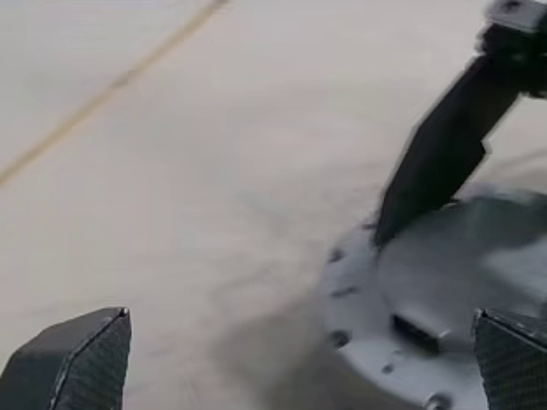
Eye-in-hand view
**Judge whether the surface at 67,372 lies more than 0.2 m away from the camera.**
no

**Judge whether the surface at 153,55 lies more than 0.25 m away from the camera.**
yes

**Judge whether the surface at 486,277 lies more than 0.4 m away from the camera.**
no

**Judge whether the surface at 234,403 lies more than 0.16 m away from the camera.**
yes

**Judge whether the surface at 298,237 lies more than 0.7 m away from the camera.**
no

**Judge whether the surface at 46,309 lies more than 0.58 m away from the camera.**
no

